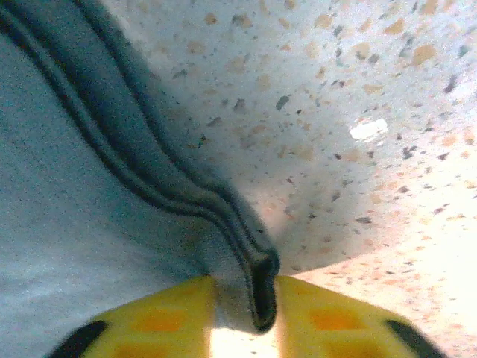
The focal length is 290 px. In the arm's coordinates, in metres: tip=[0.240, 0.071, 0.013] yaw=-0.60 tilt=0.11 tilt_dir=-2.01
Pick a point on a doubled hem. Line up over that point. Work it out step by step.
Doubled hem: pixel (257, 276)
Going straight down, the gripper lands at: (243, 290)
Offset right in the image ≈ 0.004 m
Offset up in the image ≈ 0.008 m
Image right, in the arm's axes = (cos(yaw), sin(yaw)) = (cos(-0.60), sin(-0.60)) = (0.825, -0.565)
Image up, in the arm's axes = (-sin(yaw), cos(yaw)) = (0.565, 0.825)
Move = offset right · image right + offset up · image up = 0.004 · (0.825, -0.565) + 0.008 · (0.565, 0.825) = (0.008, 0.004) m
Goal = tip + move = (0.240, 0.071) + (0.008, 0.004) = (0.248, 0.075) m
Length of the move = √(0.008² + 0.004²) = 0.009 m
Already lined up (within 0.02 m)? 0.009 < 0.02, so yes
